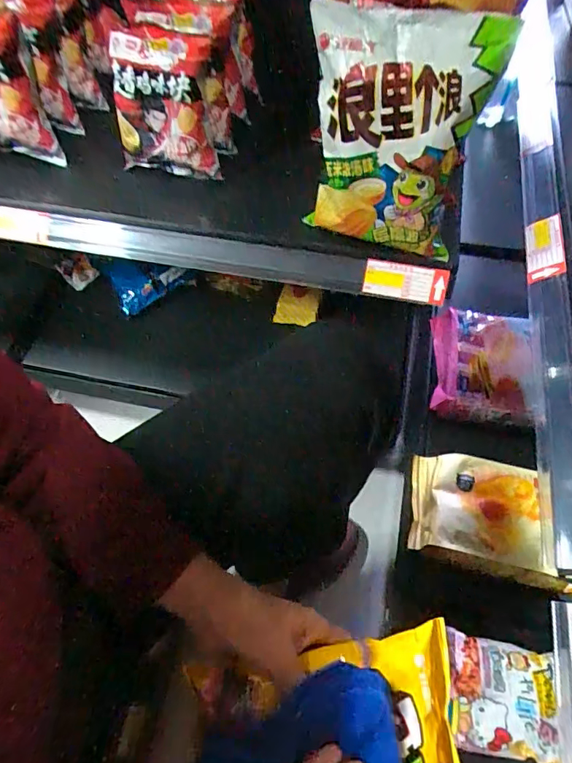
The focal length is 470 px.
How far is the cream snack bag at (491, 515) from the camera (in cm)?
65.0
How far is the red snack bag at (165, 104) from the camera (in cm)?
55.5
